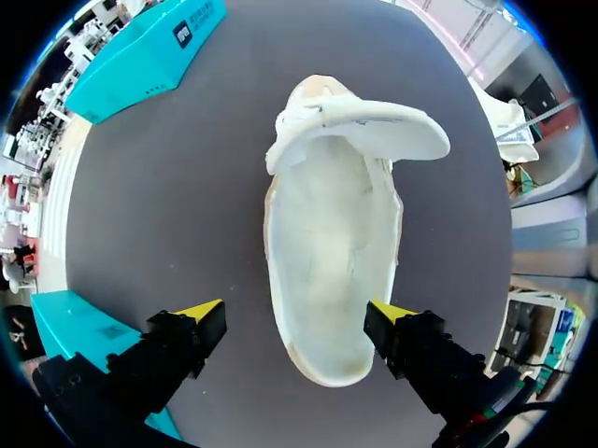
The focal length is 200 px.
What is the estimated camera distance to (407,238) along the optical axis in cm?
21.0

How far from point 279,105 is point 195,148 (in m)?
0.127

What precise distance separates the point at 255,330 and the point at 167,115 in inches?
13.50

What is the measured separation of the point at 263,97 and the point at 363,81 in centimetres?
15.7

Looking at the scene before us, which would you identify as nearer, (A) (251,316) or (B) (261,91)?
(A) (251,316)

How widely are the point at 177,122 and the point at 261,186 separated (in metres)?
0.182

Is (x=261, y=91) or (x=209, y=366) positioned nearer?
(x=209, y=366)

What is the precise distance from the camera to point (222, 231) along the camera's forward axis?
0.212 metres

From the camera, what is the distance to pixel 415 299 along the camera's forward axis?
0.665 feet

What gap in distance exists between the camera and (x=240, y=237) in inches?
8.32

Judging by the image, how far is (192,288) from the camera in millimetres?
206

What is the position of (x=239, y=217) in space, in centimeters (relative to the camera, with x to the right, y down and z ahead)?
(-6.4, -1.2, 21.3)

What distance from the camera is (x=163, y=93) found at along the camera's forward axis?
0.773 feet

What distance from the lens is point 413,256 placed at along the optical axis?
20.8 cm

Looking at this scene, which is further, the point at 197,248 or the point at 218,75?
the point at 218,75

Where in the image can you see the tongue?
[374,126]

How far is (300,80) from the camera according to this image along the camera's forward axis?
9.11 inches

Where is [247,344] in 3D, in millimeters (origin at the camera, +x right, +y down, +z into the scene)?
(-59, 137, 199)
